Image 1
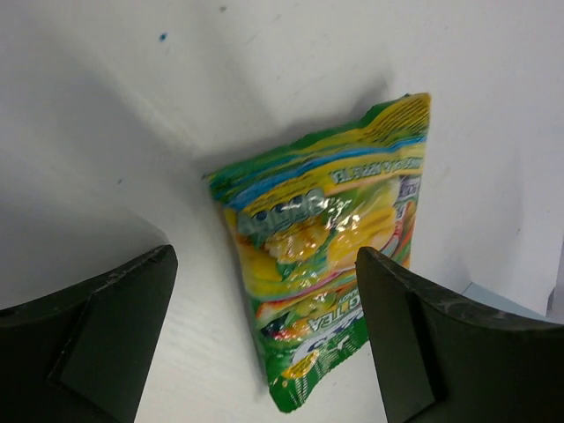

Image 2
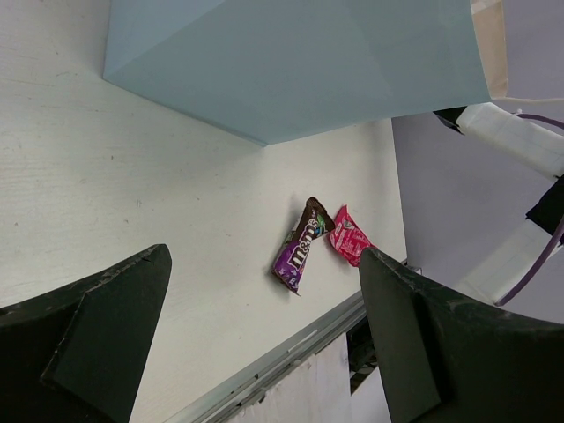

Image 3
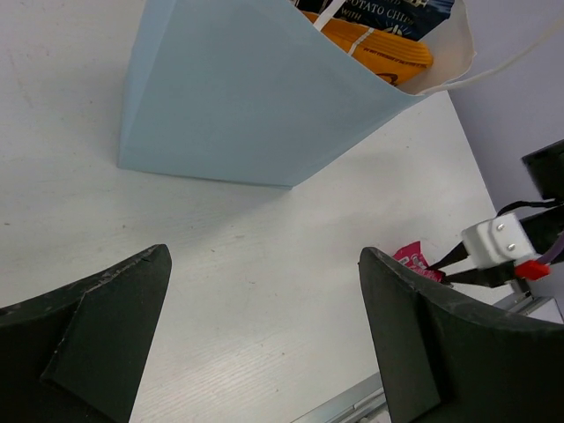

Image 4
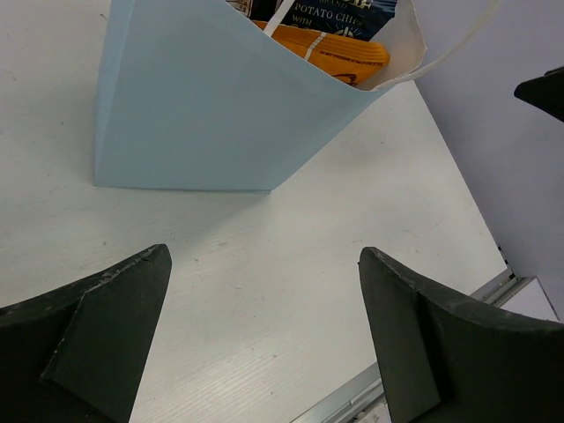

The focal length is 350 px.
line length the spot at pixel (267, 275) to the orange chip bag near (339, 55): 0.268 meters
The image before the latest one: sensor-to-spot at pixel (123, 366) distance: 0.107 meters
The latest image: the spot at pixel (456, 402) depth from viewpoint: 0.071 meters
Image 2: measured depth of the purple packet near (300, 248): 0.447 meters
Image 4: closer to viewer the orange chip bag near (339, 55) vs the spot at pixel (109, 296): The spot at pixel (109, 296)
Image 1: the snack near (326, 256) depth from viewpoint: 0.165 meters
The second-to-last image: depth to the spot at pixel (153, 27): 0.217 meters
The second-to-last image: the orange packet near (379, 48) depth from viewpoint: 0.216 meters
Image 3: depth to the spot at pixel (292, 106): 0.247 meters
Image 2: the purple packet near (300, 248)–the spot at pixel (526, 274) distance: 0.340 meters
